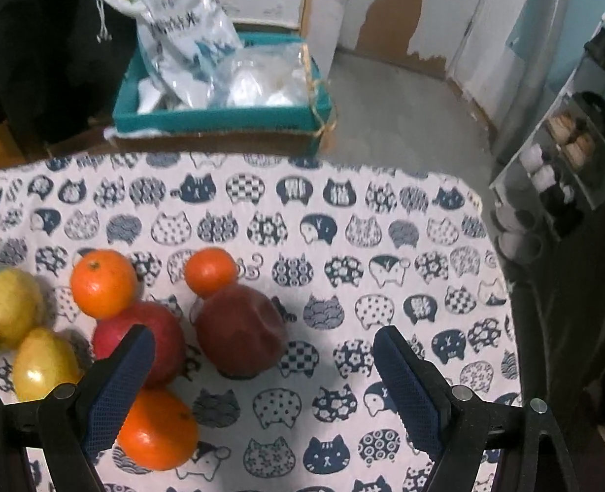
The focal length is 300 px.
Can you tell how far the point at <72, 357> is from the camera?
175 millimeters.
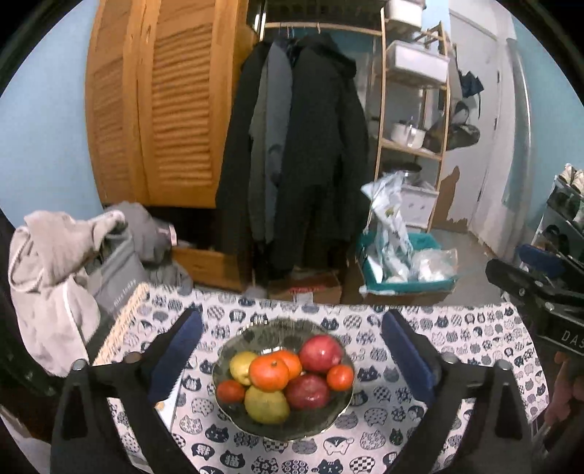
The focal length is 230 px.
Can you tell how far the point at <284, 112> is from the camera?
526 millimeters.
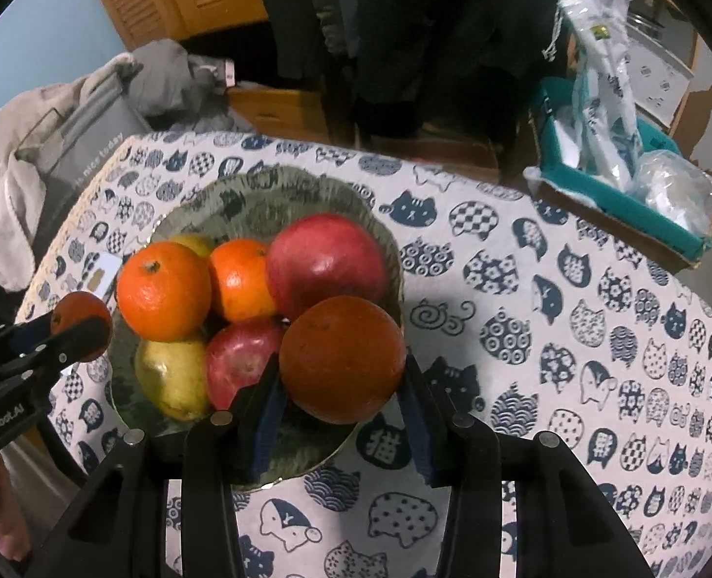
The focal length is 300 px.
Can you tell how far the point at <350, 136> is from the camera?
755 millimeters.
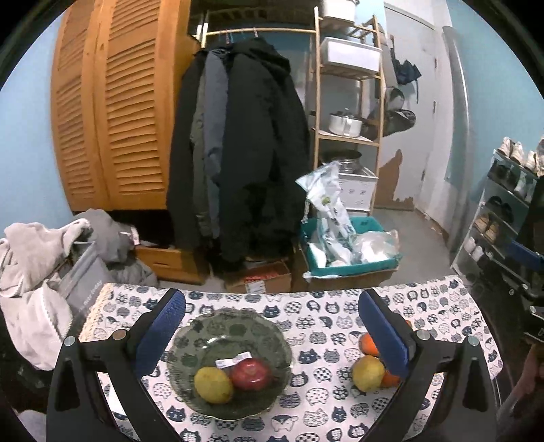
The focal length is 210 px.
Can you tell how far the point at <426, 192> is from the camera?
1575 millimeters.
